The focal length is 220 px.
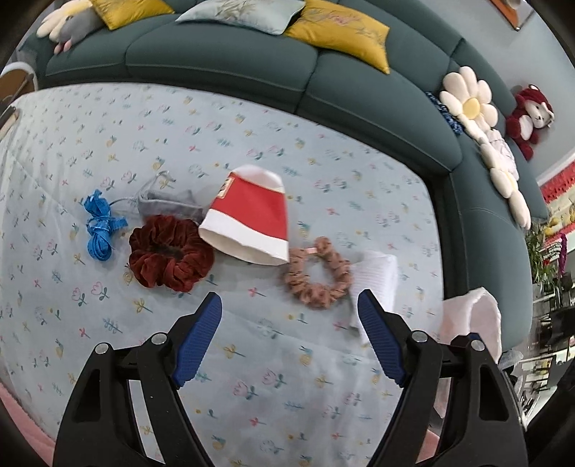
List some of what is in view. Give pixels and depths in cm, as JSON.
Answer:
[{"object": "dark red scrunchie", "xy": [169, 251], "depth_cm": 18.1}, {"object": "flowered tablecloth", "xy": [252, 395], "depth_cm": 16.6}, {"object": "grey pouch", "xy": [169, 204], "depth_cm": 18.8}, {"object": "blue ribbon", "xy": [101, 224], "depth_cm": 16.0}, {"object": "brown scrunchie", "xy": [318, 275], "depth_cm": 23.4}]

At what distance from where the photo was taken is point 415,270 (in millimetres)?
279

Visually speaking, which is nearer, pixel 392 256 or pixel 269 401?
pixel 269 401

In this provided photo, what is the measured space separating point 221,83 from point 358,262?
684mm

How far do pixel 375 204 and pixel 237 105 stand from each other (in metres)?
0.261

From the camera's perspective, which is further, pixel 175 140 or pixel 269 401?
pixel 175 140

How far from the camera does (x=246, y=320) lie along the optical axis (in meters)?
0.195

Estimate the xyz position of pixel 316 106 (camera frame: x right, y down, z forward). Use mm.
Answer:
(91, -414, 637)

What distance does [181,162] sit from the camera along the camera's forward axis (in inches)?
9.29

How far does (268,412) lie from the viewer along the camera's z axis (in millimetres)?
162

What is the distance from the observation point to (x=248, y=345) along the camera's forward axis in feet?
0.609

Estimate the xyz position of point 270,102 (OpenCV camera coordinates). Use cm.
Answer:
(-6.0, -44.1, 65.4)

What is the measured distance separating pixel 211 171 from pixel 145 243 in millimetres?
118

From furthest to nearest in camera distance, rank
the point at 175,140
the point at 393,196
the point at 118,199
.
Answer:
the point at 393,196
the point at 175,140
the point at 118,199

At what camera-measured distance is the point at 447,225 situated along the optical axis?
2.352 feet

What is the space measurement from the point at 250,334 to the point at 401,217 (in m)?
0.270

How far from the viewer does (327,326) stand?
214mm

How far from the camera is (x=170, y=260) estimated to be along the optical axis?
0.566 ft
